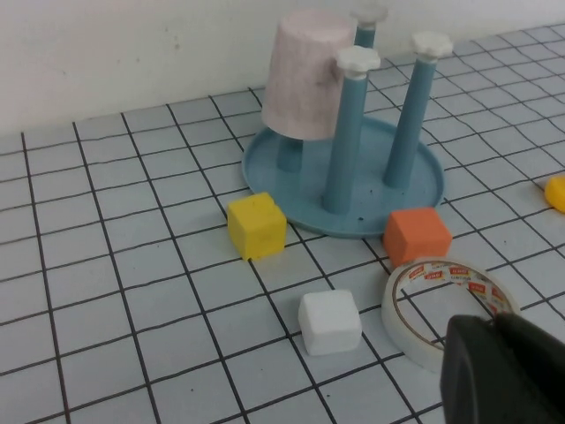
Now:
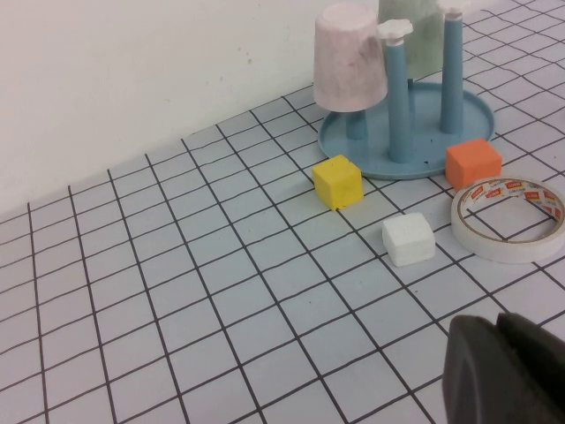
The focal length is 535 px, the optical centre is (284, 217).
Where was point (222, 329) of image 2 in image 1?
[64, 413]
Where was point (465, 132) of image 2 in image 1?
[411, 188]
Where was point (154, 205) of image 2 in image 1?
[16, 207]
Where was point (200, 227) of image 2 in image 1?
[70, 250]
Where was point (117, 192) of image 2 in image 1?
out of view
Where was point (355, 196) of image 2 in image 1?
[274, 247]
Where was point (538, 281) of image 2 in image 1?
hidden
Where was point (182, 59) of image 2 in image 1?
[91, 26]
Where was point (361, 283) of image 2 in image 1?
[262, 371]
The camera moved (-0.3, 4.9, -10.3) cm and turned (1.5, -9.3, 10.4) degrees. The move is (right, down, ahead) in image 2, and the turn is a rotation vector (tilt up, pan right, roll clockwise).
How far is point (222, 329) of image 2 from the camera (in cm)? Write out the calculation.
Match in image 1: (64, 413)
Lens distortion: small
Without the rotation = (64, 413) rotated by (-1.5, 9.3, -10.4) degrees = (196, 447)
Shift in y = 447 - 329 = 118 px
Pixels from centre = 447 - 217 = 230 px
Depth = (focal length × move down - pixels from centre × move ahead) / shift = (535 × 4.9 - 230 × (-10.3)) / 118 = (2621.5 - (-2369)) / 118 = 4990.5 / 118 = 42.3 cm
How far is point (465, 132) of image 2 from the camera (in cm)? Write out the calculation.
Match in image 1: (411, 188)
Lens distortion: small
Without the rotation = (411, 188) rotated by (-1.5, 9.3, -10.4) degrees = (500, 169)
Shift in y = 169 - 132 = 37 px
Pixels from centre = 169 - 217 = -48 px
Depth = (focal length × move down - pixels from centre × move ahead) / shift = (535 × 4.9 - (-48) × (-10.3)) / 37 = (2621.5 - 494.4) / 37 = 2127.1 / 37 = 57.5 cm
